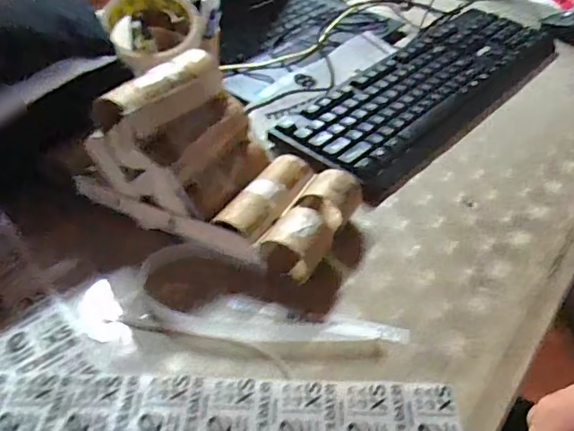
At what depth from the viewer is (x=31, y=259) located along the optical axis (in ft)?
1.239

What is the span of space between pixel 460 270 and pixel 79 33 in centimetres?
35.5

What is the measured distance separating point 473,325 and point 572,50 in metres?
0.546

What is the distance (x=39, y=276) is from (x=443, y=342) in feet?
0.970

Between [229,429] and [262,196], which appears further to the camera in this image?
[262,196]

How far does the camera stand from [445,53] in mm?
637

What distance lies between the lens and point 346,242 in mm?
411

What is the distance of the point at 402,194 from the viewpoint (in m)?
0.465

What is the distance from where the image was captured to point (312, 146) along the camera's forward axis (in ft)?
1.604

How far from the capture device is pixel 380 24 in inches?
29.16

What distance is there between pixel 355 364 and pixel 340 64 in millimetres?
437

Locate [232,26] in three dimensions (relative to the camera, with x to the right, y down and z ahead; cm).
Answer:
(-8.4, -29.4, 78.2)

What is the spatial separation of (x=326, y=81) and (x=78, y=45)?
30.7 cm

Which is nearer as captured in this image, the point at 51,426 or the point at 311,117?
the point at 51,426

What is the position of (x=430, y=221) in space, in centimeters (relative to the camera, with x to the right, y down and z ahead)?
(12.9, 0.6, 43.9)

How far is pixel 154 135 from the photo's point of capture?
14.18 inches

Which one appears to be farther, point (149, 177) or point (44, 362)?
point (149, 177)

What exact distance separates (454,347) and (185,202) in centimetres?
22.0

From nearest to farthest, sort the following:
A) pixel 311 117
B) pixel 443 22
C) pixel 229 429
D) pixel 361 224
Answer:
pixel 229 429, pixel 361 224, pixel 311 117, pixel 443 22

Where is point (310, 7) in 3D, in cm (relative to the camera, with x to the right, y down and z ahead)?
(3.8, -32.9, 78.9)

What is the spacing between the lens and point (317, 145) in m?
0.489

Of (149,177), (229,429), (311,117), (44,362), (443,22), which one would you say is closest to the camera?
(229,429)

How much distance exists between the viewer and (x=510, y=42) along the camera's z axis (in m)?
0.675
